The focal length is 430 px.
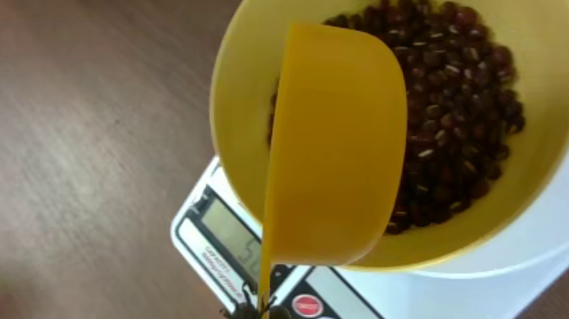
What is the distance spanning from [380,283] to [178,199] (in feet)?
0.447

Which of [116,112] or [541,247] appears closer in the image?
[541,247]

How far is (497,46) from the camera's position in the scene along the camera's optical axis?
0.166 metres

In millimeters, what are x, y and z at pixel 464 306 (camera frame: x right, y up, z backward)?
(74, -61, -180)

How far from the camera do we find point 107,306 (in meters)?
0.285

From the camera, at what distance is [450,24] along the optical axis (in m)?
0.174

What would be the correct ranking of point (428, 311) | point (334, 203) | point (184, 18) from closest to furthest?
point (334, 203)
point (428, 311)
point (184, 18)

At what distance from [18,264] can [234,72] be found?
26.8 centimetres

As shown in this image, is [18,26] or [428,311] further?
[18,26]

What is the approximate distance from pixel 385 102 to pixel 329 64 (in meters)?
0.015

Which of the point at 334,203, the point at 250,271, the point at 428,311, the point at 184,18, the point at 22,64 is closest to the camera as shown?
the point at 334,203

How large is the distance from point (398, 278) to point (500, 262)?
4.3cm

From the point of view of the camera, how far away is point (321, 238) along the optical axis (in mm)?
90

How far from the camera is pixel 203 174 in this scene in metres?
0.264

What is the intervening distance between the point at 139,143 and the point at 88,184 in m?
0.053

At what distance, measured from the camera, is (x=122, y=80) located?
0.299m

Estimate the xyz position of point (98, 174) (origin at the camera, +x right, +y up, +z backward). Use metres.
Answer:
(-0.131, -0.010, -0.299)

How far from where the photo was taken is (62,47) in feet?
1.074

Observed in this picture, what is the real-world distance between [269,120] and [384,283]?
88 mm

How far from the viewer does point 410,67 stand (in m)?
0.177

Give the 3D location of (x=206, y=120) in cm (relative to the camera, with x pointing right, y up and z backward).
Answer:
(-4.9, 2.4, -26.8)

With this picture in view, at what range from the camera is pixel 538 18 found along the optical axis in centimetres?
14.4

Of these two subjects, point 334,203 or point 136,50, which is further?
point 136,50
